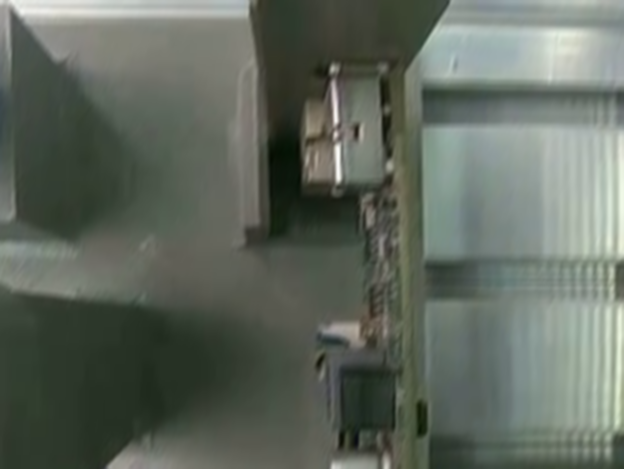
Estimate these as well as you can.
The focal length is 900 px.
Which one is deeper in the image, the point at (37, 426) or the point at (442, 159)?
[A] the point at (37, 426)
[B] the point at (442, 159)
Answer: [B] the point at (442, 159)
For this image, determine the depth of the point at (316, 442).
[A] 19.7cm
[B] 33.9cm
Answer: [A] 19.7cm
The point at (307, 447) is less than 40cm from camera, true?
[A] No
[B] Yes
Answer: [B] Yes
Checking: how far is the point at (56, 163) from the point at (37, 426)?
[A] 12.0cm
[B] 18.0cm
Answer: [A] 12.0cm
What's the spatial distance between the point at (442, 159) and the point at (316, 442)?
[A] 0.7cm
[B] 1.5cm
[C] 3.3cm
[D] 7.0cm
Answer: [D] 7.0cm
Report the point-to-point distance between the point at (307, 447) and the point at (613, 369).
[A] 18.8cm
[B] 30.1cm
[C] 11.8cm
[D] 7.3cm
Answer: [D] 7.3cm
